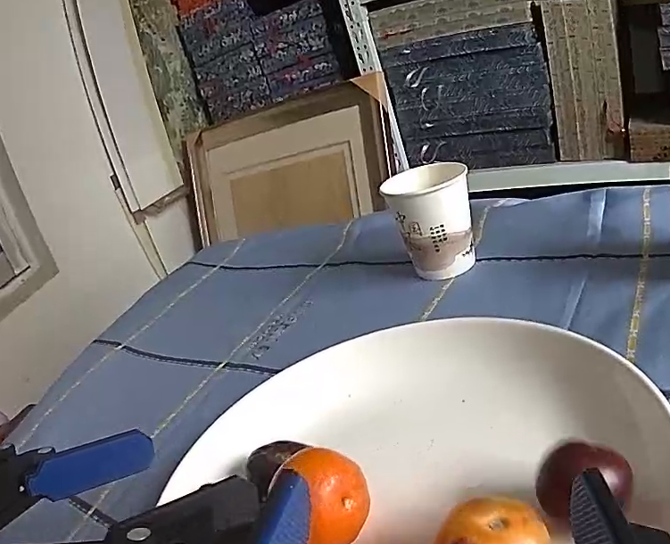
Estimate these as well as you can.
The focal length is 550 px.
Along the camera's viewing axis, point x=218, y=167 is 1.56 meters out.
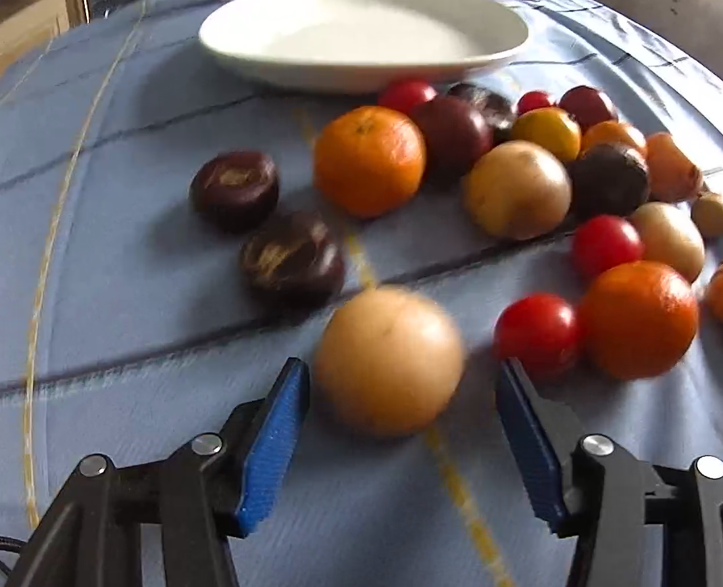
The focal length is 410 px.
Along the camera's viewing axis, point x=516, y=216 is 0.15 meters out.
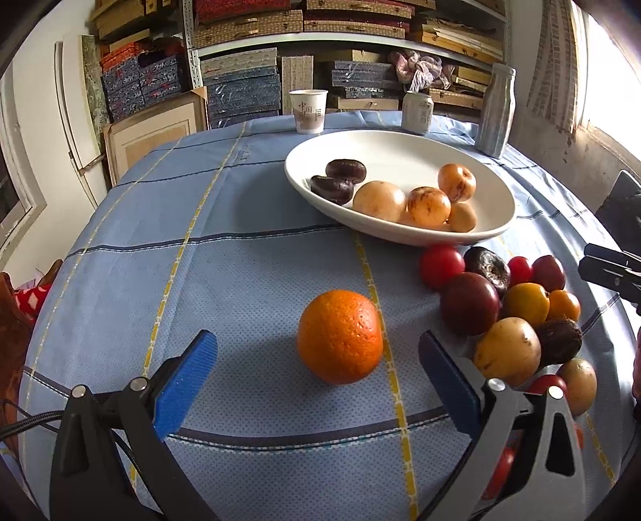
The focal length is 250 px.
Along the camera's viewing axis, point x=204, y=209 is 0.25 meters out.
